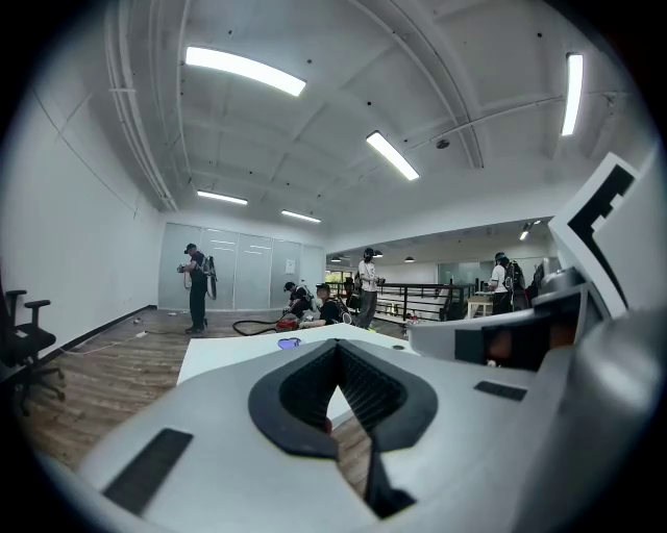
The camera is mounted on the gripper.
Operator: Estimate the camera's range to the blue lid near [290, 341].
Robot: approximately 56 cm
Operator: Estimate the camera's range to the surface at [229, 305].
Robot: approximately 396 cm
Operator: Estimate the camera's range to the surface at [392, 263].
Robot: approximately 709 cm
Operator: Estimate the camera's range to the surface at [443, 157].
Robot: approximately 241 cm
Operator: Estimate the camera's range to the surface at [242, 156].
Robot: approximately 288 cm
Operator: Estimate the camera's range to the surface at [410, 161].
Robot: approximately 275 cm
